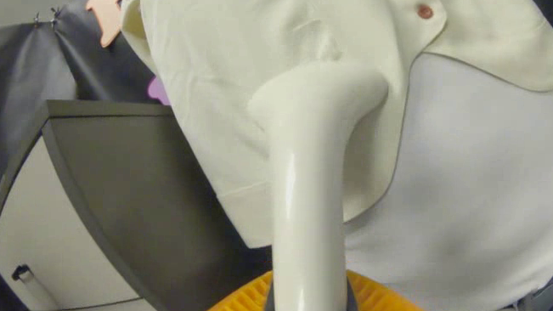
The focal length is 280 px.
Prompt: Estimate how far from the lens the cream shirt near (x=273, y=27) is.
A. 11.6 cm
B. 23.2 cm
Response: B.

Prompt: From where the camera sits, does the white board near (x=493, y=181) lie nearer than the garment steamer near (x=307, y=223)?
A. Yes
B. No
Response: B.

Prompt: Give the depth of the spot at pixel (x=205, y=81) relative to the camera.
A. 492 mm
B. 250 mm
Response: B.

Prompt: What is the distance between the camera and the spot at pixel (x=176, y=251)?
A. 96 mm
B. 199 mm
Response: B.

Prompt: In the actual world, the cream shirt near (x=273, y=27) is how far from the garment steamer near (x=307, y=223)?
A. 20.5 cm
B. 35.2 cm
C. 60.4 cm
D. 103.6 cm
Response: A.

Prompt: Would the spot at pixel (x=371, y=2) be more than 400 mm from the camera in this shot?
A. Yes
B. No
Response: B.

